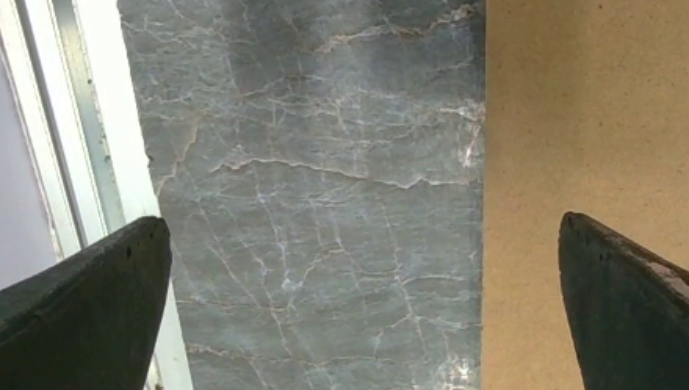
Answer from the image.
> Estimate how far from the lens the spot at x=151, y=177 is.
20.7 centimetres
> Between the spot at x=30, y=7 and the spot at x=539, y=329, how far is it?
20.1 centimetres
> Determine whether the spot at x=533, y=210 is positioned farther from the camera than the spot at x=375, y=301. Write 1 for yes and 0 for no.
0
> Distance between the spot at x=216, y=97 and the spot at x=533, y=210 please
9.0 centimetres
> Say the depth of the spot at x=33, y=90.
26.0 centimetres
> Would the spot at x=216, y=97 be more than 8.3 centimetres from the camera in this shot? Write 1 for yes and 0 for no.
1
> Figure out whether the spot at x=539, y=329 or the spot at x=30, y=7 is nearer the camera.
The spot at x=539, y=329
